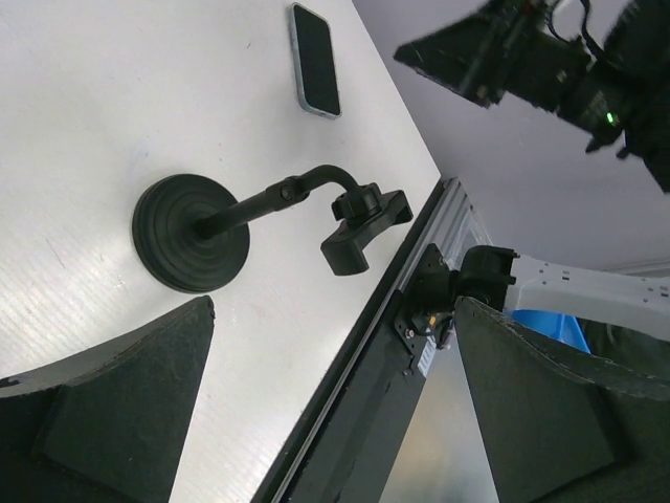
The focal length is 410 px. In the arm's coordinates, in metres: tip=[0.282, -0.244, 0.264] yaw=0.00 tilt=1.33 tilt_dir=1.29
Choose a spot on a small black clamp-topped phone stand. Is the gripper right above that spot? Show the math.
Small black clamp-topped phone stand: pixel (190, 222)
Spot straight below the gripper: (88, 348)
Offset right in the image ≈ 0.058 m
Offset up in the image ≈ 0.115 m
Image right, in the arm's axes = (cos(yaw), sin(yaw)) = (cos(0.00), sin(0.00)) = (1.000, 0.000)
Image up, in the arm's axes = (-sin(yaw), cos(yaw)) = (0.000, 1.000)
Move = offset right × image right + offset up × image up = 0.058 × (1.000, 0.000) + 0.115 × (0.000, 1.000) = (0.058, 0.115) m
Goal = tip + move = (0.282, -0.244) + (0.058, 0.115) = (0.340, -0.129) m
Length of the move = √(0.058² + 0.115²) = 0.129 m
Lined up (within 0.02 m)? 0.129 ≥ 0.02, so no
